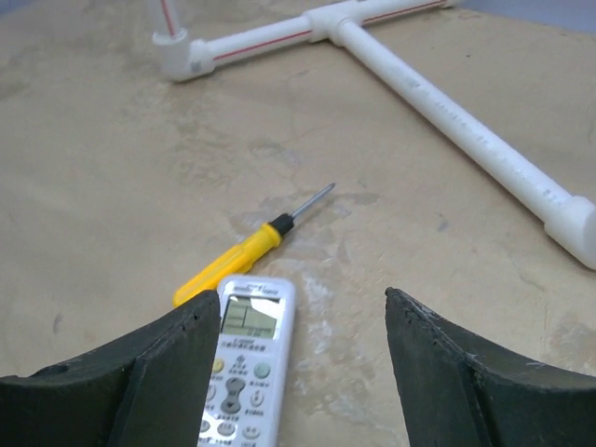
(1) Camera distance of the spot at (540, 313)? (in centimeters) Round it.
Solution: Somewhere near 25 cm.
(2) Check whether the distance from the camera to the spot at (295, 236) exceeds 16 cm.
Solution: Yes
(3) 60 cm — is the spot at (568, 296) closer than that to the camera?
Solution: Yes
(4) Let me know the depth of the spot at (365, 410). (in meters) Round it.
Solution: Estimated at 0.22 m.
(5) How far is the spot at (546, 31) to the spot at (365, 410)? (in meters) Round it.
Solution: I'd say 0.50 m.
